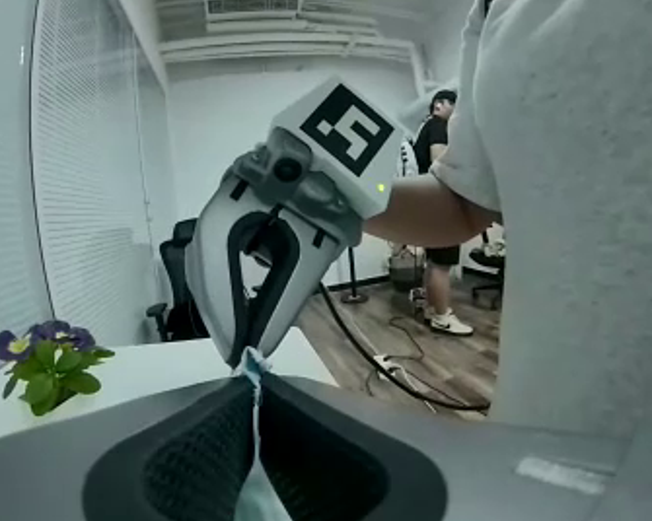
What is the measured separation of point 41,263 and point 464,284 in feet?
11.852

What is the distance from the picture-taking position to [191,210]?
8.298 ft

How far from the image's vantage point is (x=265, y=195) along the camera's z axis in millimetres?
164

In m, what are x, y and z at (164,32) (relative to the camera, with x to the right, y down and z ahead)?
(-1.450, -2.207, 2.022)

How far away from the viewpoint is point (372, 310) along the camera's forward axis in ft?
9.152

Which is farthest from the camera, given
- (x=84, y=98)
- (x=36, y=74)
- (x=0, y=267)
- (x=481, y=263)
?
(x=481, y=263)

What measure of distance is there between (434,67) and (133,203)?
11.127 ft

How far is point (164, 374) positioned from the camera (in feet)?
1.338

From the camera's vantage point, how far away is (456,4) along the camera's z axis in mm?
2368

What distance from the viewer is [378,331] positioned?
2.357 metres

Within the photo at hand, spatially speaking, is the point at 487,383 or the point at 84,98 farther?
the point at 487,383

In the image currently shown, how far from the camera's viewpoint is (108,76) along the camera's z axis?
933 mm

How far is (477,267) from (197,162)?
3340mm

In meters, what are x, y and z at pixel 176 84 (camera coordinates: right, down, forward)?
(-1.446, -1.785, 2.366)

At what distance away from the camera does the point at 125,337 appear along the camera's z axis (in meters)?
1.016

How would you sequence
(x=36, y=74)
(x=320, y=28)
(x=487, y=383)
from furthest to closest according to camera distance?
(x=320, y=28)
(x=487, y=383)
(x=36, y=74)

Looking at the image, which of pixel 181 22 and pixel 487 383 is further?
pixel 181 22

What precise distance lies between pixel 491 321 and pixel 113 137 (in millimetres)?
2884

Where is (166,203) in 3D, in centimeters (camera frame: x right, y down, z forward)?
(-122.8, -44.0, 201.5)

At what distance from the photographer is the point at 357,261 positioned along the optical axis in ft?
11.276

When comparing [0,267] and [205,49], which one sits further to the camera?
[205,49]

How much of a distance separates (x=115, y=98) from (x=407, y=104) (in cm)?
321.5

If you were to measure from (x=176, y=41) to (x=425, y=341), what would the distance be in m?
3.212
